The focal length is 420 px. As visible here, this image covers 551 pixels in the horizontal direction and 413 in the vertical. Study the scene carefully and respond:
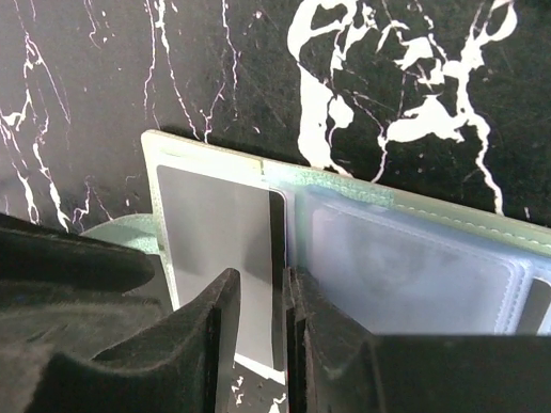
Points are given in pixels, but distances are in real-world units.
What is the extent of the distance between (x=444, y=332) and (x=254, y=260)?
0.231 ft

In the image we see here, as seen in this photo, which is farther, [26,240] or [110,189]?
[110,189]

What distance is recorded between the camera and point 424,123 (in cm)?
10.5

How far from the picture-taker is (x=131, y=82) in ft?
0.535

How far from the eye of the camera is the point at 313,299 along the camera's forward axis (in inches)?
4.19

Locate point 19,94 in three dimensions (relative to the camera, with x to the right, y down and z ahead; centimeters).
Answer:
(-13.0, -5.7, 21.7)

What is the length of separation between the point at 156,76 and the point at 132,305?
0.268 feet

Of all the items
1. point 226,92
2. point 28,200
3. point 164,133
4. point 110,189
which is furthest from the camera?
point 28,200

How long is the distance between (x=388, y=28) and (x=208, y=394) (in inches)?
3.65

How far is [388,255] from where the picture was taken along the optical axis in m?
0.121

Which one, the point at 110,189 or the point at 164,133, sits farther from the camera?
the point at 110,189

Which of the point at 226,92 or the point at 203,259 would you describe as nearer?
the point at 226,92

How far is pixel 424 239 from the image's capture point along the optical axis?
11.3cm

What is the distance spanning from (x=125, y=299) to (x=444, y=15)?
0.126m

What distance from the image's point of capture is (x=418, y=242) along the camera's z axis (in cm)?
11.4

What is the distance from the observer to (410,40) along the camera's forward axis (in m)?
0.099

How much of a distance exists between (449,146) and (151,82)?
10.8 cm

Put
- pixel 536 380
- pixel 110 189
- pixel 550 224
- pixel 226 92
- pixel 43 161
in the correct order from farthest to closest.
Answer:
pixel 43 161 > pixel 110 189 > pixel 226 92 > pixel 550 224 > pixel 536 380

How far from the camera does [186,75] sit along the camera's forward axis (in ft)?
0.477

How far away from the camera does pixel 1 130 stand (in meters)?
0.247

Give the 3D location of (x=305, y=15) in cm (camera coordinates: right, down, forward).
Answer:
(0.8, -5.0, 11.2)

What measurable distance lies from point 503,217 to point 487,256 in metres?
0.011

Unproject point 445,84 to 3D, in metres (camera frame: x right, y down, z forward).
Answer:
(0.040, -0.029, 0.099)
